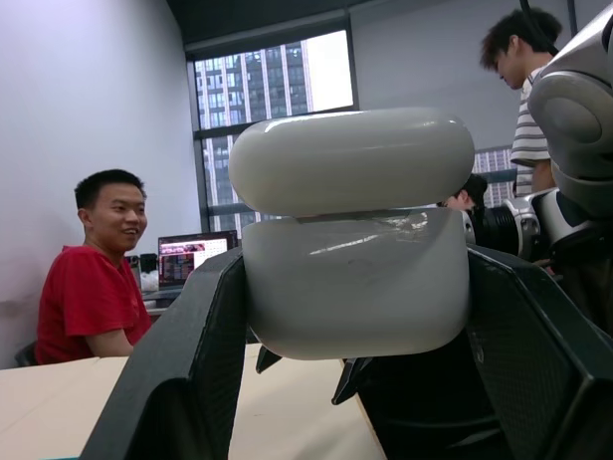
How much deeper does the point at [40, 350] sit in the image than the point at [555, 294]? The point at [40, 350] is farther by 35 inches.
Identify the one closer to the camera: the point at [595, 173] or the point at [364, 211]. It looks like the point at [364, 211] is nearer.
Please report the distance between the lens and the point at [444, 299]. Its depth is about 3 inches.
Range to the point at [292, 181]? About 3 inches.
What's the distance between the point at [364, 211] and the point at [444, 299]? It's about 1 inch.
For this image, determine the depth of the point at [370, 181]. 3 inches or so.
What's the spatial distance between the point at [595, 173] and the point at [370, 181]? approx 10 inches
